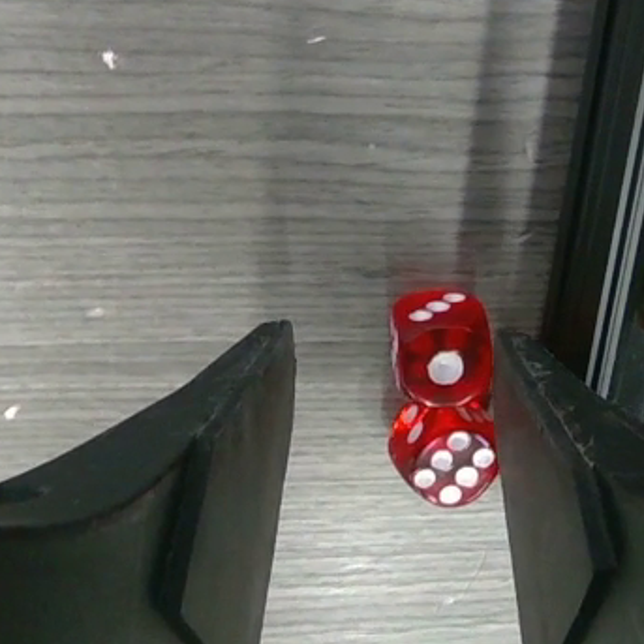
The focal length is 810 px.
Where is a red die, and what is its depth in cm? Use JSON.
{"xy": [440, 316], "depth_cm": 15.3}
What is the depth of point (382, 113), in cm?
15.2
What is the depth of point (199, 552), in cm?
8.0
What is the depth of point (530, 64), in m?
0.15
